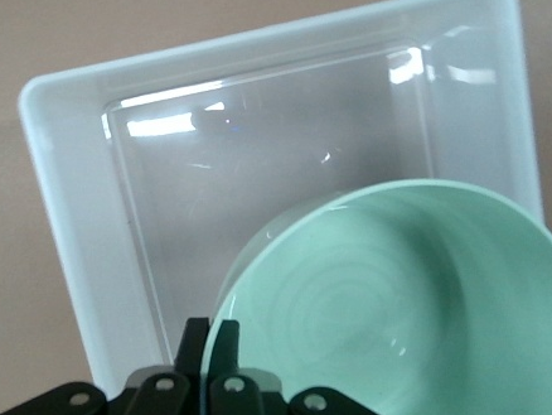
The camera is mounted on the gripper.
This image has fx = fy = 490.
1. Could you figure out which of the spot at pixel (62,167) and the spot at pixel (95,24) is farther away?
spot at pixel (95,24)
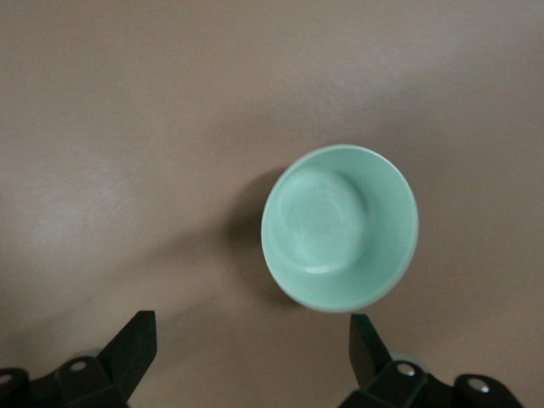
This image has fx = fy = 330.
2. Could you figure out which of the spot at pixel (173,122) and the spot at pixel (474,115) is farther away?
spot at pixel (474,115)
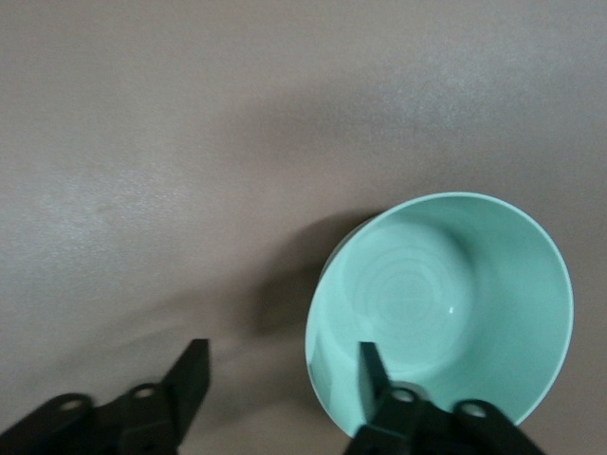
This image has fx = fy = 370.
3. Could you figure out which of the spot at pixel (101,186) and the spot at pixel (361,442) is farther away?
spot at pixel (101,186)
